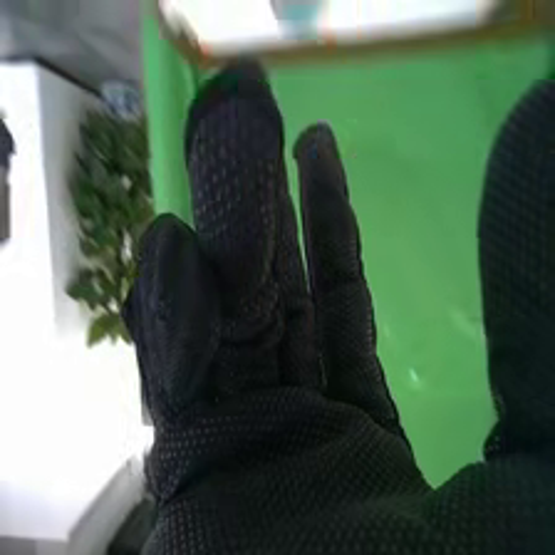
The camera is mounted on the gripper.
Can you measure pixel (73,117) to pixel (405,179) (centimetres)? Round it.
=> 268 centimetres
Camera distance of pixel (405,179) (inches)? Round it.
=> 45 inches
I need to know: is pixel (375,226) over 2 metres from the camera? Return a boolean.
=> false
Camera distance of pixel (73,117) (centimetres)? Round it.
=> 240 centimetres
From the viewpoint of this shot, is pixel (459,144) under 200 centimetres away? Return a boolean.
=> true
